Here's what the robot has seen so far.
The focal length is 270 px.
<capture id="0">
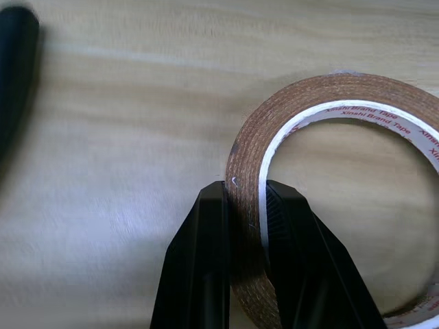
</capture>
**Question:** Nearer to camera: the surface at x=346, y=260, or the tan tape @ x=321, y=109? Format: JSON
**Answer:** {"value": "surface at x=346, y=260"}

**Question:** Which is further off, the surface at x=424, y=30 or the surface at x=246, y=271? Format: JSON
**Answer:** {"value": "surface at x=424, y=30"}

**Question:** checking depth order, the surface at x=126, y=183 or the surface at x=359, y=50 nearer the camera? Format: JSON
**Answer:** {"value": "surface at x=126, y=183"}

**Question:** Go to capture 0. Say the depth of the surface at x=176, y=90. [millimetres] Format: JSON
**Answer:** {"value_mm": 118}

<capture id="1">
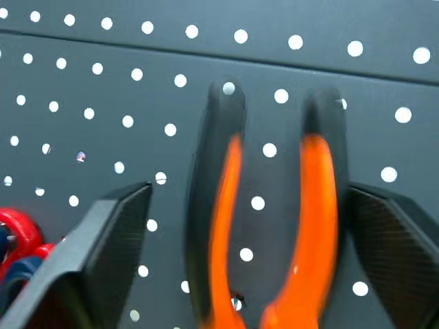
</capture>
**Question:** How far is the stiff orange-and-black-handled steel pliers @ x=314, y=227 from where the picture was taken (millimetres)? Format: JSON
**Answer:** {"value_mm": 86}

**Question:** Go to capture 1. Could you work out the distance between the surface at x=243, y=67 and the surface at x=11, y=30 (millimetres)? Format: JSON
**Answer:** {"value_mm": 153}

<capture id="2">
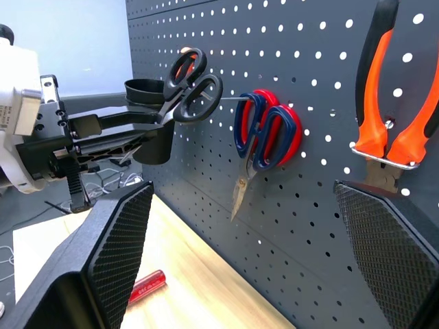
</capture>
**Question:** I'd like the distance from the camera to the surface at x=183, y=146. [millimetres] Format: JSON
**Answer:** {"value_mm": 489}

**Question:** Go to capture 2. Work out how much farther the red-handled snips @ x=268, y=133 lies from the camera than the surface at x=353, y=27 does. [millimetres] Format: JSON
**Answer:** {"value_mm": 65}

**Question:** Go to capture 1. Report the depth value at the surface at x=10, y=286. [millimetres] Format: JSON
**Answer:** {"value_mm": 141}

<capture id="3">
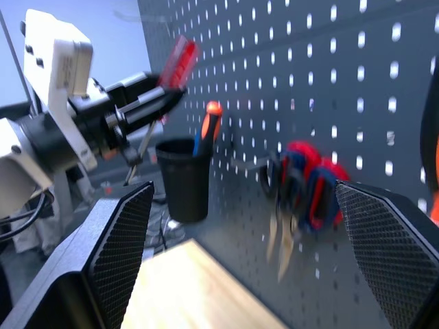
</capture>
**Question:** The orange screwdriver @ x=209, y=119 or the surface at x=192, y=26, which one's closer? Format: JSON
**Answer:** {"value": "orange screwdriver @ x=209, y=119"}

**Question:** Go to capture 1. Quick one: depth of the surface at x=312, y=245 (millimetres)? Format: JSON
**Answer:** {"value_mm": 87}

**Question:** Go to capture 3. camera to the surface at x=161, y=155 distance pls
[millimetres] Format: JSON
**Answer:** {"value_mm": 365}

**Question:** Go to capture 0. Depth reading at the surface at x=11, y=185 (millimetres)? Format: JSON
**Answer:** {"value_mm": 99}

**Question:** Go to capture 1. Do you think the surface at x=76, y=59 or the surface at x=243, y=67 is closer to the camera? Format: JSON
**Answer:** {"value": "surface at x=243, y=67"}

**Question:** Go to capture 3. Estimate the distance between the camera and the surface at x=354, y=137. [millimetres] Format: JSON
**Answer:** {"value_mm": 221}

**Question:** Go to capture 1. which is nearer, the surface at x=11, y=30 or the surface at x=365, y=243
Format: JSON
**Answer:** {"value": "surface at x=365, y=243"}

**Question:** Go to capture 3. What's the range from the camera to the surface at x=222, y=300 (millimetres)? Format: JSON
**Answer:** {"value_mm": 453}

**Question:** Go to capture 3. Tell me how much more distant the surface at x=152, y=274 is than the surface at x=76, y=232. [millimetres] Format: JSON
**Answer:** {"value_mm": 478}

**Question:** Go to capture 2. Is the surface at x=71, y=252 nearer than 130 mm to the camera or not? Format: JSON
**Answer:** {"value": true}

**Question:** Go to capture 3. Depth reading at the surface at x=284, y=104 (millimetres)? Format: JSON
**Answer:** {"value_mm": 277}

